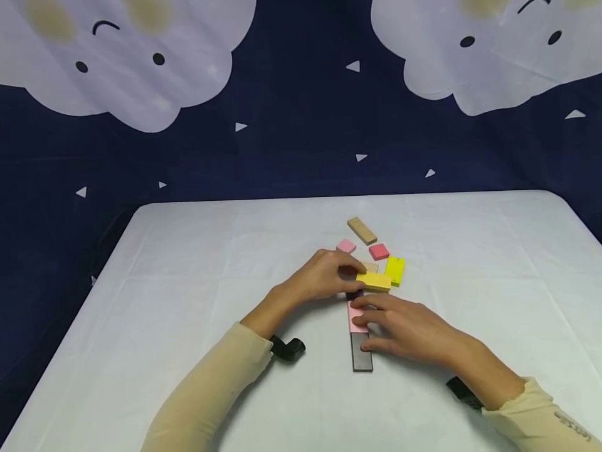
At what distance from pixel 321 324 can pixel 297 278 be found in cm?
10.8

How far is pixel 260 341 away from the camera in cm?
40.5

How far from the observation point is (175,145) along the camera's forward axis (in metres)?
0.612

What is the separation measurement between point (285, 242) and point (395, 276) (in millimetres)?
233

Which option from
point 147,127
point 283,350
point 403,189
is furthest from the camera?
point 403,189

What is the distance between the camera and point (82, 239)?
0.641m

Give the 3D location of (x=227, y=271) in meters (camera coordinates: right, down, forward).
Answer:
(-0.149, 0.102, 0.597)

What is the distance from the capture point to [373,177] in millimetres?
681

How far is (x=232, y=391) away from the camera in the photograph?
378mm

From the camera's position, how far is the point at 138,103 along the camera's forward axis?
1.726 feet

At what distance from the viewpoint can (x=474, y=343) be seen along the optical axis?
376mm

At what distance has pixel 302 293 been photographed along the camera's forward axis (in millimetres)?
460

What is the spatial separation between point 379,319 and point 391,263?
0.173 metres

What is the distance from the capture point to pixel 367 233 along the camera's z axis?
62.2cm

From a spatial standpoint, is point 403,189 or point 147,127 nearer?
point 147,127

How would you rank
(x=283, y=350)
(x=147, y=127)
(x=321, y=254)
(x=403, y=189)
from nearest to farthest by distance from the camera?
(x=283, y=350)
(x=321, y=254)
(x=147, y=127)
(x=403, y=189)

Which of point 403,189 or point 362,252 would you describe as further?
point 403,189

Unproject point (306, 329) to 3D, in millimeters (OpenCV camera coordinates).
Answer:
(9, 197, 508)

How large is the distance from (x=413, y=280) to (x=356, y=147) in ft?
1.036

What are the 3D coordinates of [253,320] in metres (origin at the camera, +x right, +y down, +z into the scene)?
(-0.070, 0.154, 0.432)

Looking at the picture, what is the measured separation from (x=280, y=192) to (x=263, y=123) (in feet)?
0.672

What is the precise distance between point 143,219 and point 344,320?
540 millimetres

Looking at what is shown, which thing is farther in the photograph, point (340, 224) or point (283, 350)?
point (340, 224)
